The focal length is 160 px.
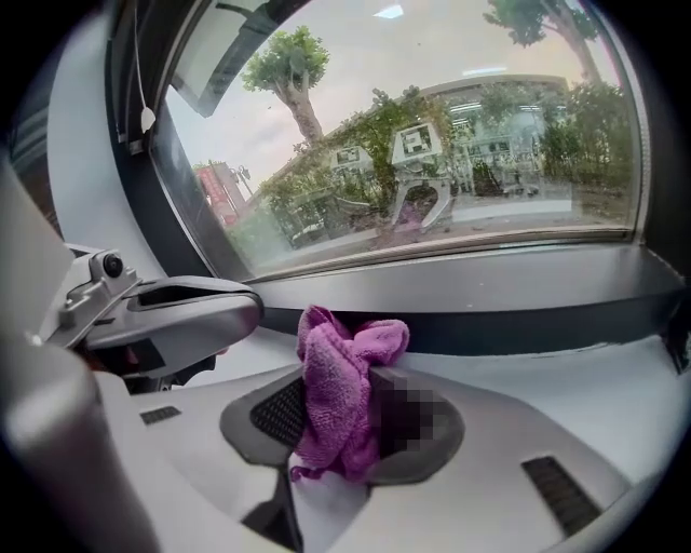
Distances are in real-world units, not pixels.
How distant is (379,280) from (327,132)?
0.559 ft

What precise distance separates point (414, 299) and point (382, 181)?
12.3cm

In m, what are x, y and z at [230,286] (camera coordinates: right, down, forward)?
(-0.071, 0.004, 0.089)

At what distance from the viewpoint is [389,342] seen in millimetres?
95

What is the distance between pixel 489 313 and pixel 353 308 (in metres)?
0.09

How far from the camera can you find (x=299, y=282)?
0.23 m

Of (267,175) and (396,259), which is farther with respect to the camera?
(267,175)

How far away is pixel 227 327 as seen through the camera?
0.233ft

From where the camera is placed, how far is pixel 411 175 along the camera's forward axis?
135 mm

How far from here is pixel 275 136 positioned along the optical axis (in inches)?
6.59

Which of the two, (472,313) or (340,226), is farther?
(340,226)

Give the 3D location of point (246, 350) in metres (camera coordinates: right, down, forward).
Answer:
(-0.160, 0.114, 0.231)

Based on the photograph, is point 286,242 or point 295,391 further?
point 286,242

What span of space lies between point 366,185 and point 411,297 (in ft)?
0.42

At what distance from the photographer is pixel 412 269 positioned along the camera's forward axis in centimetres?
14.1

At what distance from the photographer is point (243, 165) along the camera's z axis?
8.66 inches

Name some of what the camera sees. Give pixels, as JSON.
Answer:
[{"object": "cloth", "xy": [339, 394]}, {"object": "window glass", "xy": [432, 142]}]

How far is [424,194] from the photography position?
0.14 m
